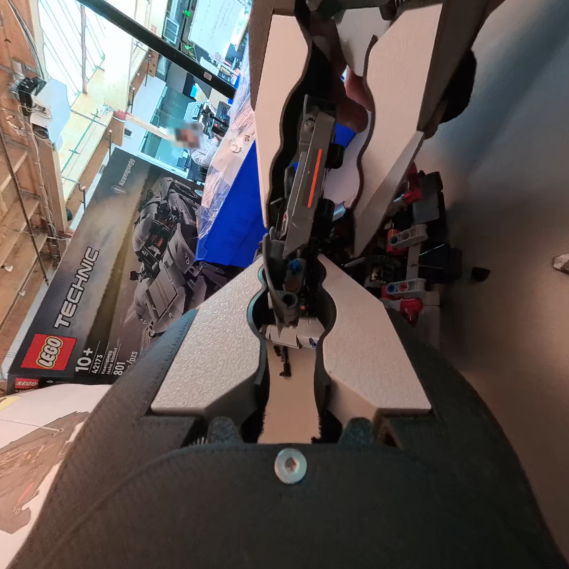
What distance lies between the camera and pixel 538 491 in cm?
10.9

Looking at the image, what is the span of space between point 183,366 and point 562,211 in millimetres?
185

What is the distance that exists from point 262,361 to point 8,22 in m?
5.15

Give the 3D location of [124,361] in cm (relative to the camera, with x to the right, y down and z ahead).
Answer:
(-21.5, 10.4, 36.1)

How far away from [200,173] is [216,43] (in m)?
2.11

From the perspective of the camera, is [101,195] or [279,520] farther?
[101,195]

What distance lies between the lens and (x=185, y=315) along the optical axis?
0.303 ft

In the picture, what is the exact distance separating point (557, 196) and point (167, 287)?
44.4 centimetres

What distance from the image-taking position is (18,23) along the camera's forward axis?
3.01m

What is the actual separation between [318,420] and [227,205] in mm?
268

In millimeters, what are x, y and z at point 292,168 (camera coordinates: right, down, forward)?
(4, -57, 127)

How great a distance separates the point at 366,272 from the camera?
17.7 centimetres

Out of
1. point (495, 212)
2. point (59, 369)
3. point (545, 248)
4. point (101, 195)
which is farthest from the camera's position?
point (101, 195)

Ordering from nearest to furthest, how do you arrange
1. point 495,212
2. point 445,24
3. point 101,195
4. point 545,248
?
point 445,24 < point 545,248 < point 495,212 < point 101,195

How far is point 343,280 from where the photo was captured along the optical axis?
4.25 inches

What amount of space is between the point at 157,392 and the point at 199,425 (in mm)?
14

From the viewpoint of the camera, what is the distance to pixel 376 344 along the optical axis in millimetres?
79

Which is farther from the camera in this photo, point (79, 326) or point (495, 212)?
point (79, 326)

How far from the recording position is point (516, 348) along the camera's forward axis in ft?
0.42

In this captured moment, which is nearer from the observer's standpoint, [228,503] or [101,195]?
[228,503]

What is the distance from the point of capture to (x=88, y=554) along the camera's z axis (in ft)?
0.13

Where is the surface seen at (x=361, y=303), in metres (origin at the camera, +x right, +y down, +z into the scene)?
(0.028, 0.007, 0.096)

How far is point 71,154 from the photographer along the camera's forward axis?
16.699ft
